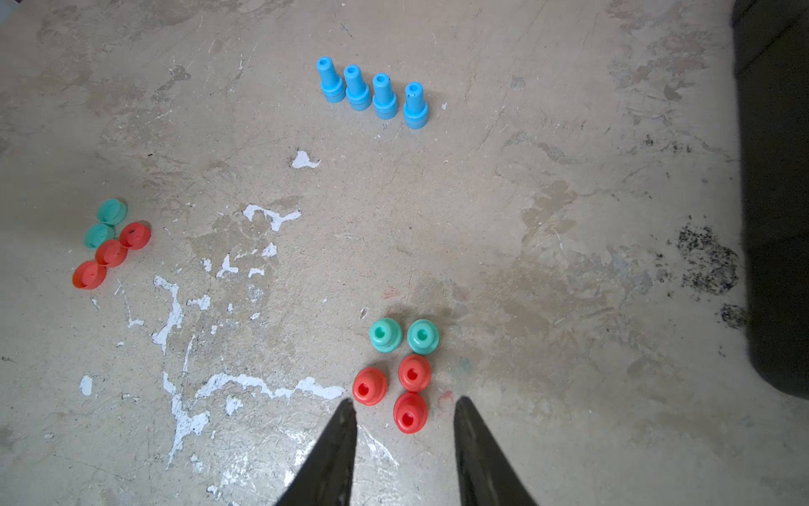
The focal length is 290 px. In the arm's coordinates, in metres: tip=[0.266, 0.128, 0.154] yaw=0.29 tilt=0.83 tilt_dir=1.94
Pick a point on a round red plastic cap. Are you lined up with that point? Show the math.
Round red plastic cap: pixel (414, 367)
Going straight down, the gripper lands at: (418, 389)
Offset right in the image ≈ -0.002 m
Offset up in the image ≈ 0.013 m
Image right, in the arm's axes = (cos(yaw), sin(yaw)) = (cos(0.29), sin(0.29)) = (0.958, 0.286)
Image up, in the arm's axes = (-sin(yaw), cos(yaw)) = (-0.286, 0.958)
Move = offset right × image right + offset up × image up = -0.002 × (0.958, 0.286) + 0.013 × (-0.286, 0.958) = (-0.006, 0.012) m
Target = tip + move = (0.266, 0.128) + (-0.006, 0.012) = (0.260, 0.140) m
Length of the move = √((-0.006)² + 0.012²) = 0.013 m
Lined up (within 0.02 m)? 0.013 < 0.02, so yes
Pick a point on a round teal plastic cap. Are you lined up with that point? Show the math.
Round teal plastic cap: pixel (422, 332)
Going straight down, the gripper lands at: (418, 389)
Offset right in the image ≈ 0.004 m
Offset up in the image ≈ 0.036 m
Image right, in the arm's axes = (cos(yaw), sin(yaw)) = (cos(0.29), sin(0.29)) = (0.958, 0.286)
Image up, in the arm's axes = (-sin(yaw), cos(yaw)) = (-0.286, 0.958)
Move = offset right × image right + offset up × image up = 0.004 × (0.958, 0.286) + 0.036 × (-0.286, 0.958) = (-0.006, 0.036) m
Target = tip + move = (0.266, 0.128) + (-0.006, 0.036) = (0.260, 0.164) m
Length of the move = √((-0.006)² + 0.036²) = 0.036 m
Lined up (within 0.02 m)? 0.036 ≥ 0.02, so no
